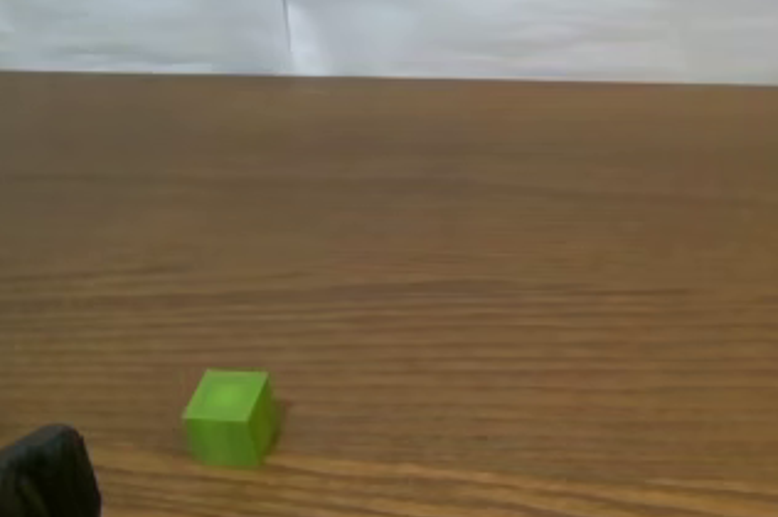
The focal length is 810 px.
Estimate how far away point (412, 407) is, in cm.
34.2
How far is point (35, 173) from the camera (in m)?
0.524
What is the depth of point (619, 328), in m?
0.382
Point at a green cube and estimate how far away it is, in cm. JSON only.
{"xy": [230, 414], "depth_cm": 30.6}
